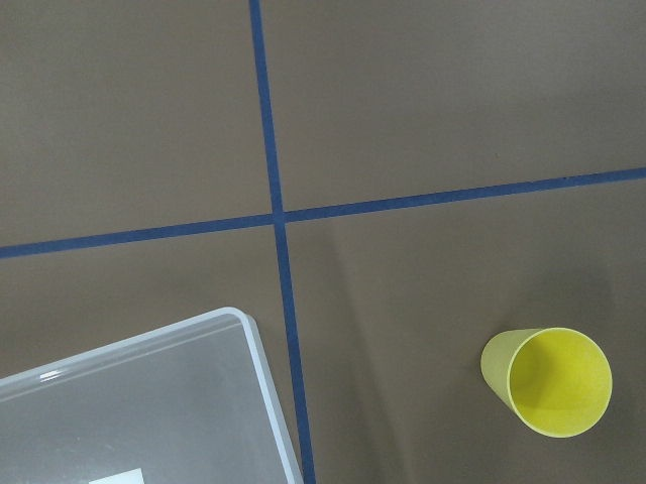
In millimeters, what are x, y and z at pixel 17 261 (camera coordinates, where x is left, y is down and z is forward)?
(264, 15, 404)

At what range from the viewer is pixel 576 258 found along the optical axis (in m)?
0.422

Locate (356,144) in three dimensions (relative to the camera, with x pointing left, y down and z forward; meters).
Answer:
(-0.030, -0.091, 0.425)

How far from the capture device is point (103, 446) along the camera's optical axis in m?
0.391

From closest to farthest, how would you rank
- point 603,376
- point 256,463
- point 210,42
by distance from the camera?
point 603,376, point 256,463, point 210,42

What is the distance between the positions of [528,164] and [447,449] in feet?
0.862

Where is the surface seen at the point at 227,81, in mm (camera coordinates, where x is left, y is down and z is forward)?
(87, -148, 426)

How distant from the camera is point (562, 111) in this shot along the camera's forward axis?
0.434 meters

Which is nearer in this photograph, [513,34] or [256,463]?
[256,463]

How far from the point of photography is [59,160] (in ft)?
1.357

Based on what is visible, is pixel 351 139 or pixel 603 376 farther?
pixel 351 139

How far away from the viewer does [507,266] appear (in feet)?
1.377

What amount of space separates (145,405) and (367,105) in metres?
0.326

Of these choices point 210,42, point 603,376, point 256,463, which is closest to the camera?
point 603,376

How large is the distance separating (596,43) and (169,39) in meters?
0.398

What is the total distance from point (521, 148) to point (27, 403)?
0.485m

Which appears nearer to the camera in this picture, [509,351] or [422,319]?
[509,351]

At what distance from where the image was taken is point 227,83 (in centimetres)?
42.5

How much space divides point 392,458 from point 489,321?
0.476 ft

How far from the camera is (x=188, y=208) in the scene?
1.359 ft

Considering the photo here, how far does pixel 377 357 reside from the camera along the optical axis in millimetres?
408

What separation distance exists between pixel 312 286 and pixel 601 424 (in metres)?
0.281

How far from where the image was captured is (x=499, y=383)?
35.9 centimetres
